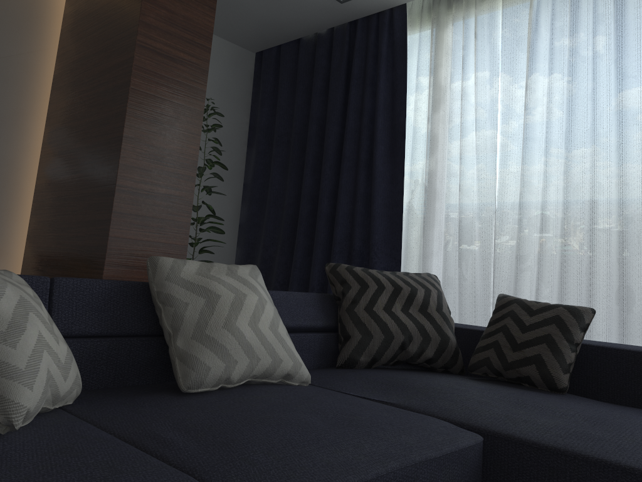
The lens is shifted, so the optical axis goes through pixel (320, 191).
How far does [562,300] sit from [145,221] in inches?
85.1

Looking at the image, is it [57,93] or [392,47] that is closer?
[57,93]

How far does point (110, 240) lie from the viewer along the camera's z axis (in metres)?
2.69

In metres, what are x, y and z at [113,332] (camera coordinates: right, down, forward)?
(-0.62, 0.42, 1.65)

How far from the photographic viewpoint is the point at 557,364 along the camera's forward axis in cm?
202

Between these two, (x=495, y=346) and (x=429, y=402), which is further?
(x=495, y=346)

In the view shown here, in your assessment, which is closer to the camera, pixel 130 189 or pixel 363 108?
pixel 130 189

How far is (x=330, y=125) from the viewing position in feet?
13.2

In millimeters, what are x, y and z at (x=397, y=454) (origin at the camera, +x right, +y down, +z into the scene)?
(167, 577, 1216)

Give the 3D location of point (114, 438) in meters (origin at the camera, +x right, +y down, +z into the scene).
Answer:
(-0.43, 0.51, 1.16)

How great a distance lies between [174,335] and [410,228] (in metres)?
2.18

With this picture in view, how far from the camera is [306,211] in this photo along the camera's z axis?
13.3 feet

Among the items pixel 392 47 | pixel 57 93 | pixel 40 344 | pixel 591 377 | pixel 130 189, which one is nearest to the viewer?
pixel 40 344

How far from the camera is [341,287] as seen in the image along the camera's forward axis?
2431mm

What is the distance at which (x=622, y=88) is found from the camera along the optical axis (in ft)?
9.13

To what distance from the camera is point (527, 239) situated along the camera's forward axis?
119 inches

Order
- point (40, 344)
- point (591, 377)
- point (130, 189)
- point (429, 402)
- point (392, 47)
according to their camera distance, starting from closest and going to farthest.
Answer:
point (40, 344)
point (429, 402)
point (591, 377)
point (130, 189)
point (392, 47)

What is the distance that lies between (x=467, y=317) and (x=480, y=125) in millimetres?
1134

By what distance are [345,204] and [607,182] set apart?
1641 mm

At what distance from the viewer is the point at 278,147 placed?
440 centimetres

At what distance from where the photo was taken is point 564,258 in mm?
2842

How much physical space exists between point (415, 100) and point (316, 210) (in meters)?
1.08

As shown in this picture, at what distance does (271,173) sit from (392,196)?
116cm
